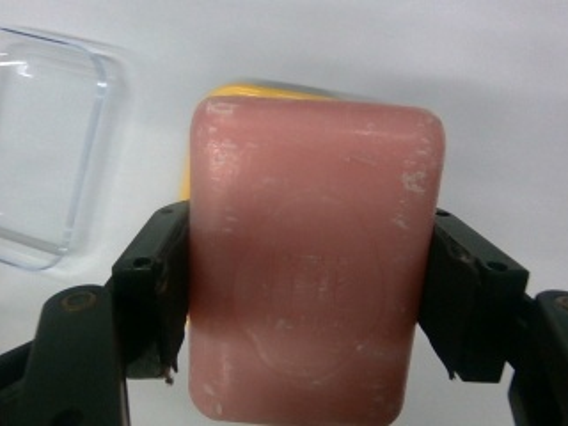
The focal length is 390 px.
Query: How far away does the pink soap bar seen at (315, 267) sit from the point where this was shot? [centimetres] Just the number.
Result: 7.0
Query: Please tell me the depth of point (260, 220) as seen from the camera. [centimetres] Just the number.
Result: 6.7
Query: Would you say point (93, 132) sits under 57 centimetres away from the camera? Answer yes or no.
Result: yes
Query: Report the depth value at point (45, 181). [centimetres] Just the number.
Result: 24.1
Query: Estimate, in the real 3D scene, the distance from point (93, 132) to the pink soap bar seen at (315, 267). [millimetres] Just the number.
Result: 218
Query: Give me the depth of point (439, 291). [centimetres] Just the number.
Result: 7.4
